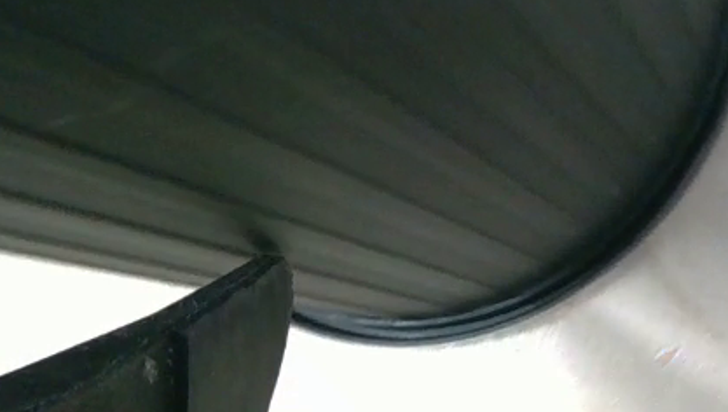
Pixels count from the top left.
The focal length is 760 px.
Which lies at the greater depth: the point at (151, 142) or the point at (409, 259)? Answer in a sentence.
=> Of the point at (151, 142) and the point at (409, 259), the more distant from the viewpoint is the point at (409, 259).
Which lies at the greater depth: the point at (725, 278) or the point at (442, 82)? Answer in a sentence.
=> Of the point at (725, 278) and the point at (442, 82), the more distant from the viewpoint is the point at (725, 278).
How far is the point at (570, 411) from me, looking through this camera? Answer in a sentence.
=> Looking through the camera, the point at (570, 411) is about 0.227 m away.
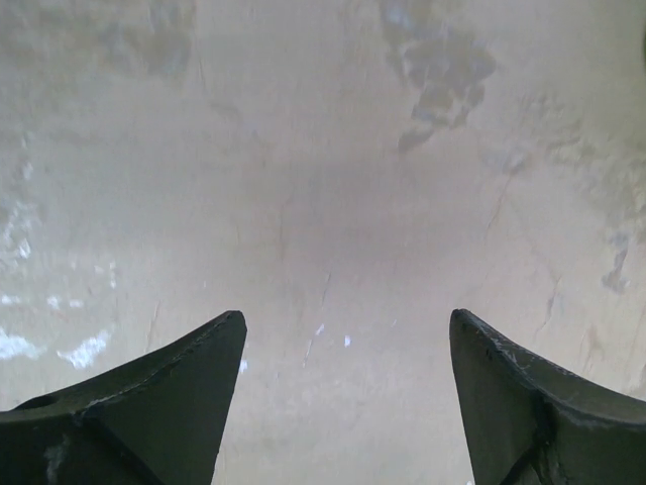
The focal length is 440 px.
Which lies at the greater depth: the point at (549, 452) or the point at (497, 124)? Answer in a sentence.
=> Of the point at (549, 452) and the point at (497, 124), the more distant from the viewpoint is the point at (497, 124).
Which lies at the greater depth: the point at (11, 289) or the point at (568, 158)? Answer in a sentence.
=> Of the point at (11, 289) and the point at (568, 158), the more distant from the viewpoint is the point at (568, 158).
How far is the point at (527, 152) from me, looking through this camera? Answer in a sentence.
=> Looking through the camera, the point at (527, 152) is about 0.348 m away.
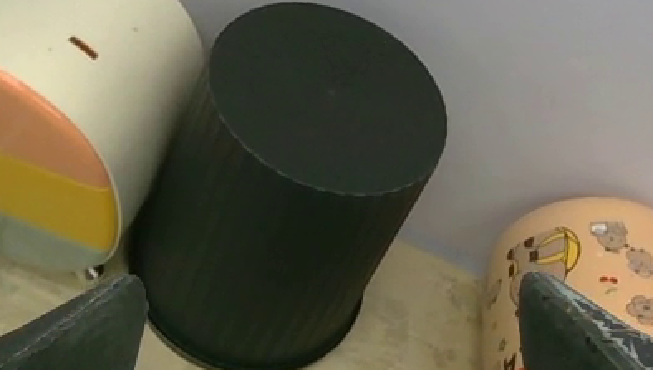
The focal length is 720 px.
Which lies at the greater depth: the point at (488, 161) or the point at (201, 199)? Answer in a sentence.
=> Of the point at (488, 161) and the point at (201, 199), the more distant from the viewpoint is the point at (488, 161).
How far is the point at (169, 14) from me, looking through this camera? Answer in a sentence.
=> Looking through the camera, the point at (169, 14) is about 0.589 m away.
